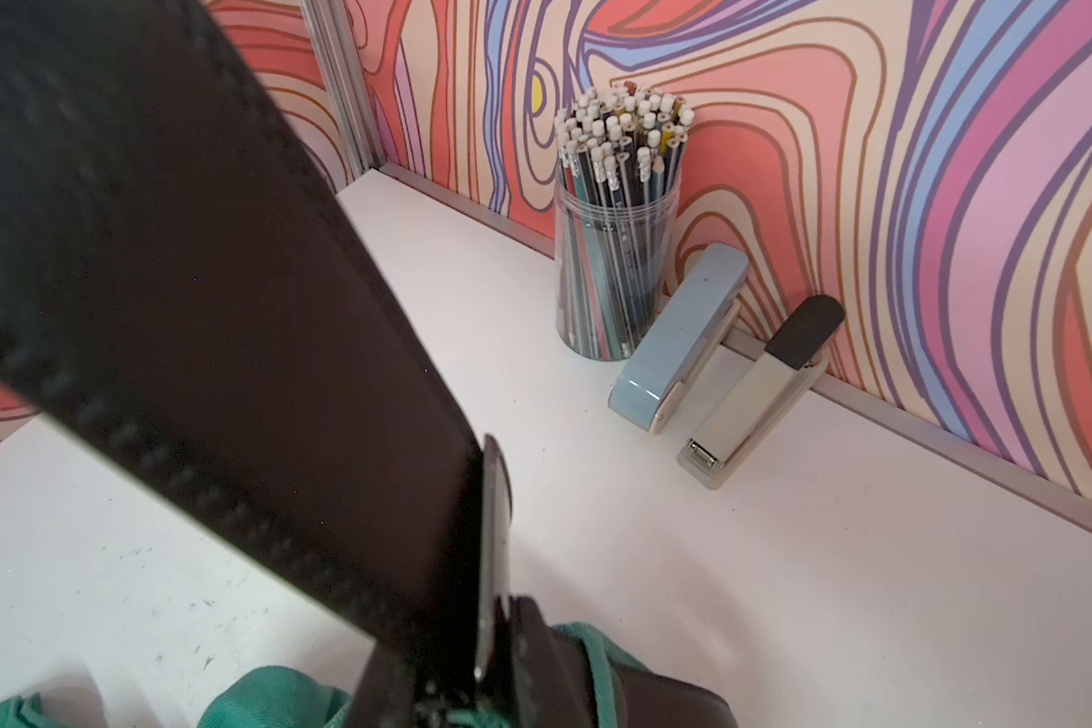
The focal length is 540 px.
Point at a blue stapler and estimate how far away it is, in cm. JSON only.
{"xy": [663, 367], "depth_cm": 38.9}
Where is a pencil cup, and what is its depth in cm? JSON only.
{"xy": [610, 240], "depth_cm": 37.3}
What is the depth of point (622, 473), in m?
0.392
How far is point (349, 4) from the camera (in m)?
0.592
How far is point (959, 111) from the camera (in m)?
0.302
